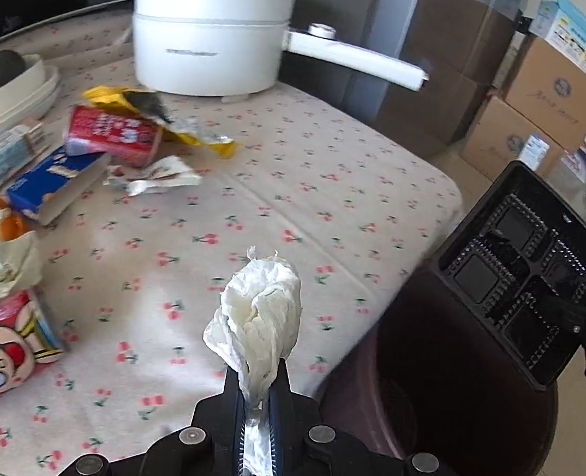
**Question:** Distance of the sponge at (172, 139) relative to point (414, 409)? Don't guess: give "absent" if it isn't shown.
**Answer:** absent

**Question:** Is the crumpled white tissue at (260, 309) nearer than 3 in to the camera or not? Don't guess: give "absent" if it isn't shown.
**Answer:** No.

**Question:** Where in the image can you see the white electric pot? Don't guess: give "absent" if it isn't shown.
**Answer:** (214, 36)

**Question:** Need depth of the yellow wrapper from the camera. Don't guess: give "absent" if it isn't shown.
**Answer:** 10.5 in.

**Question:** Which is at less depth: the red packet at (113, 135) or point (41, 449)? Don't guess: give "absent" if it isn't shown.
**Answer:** Point (41, 449).

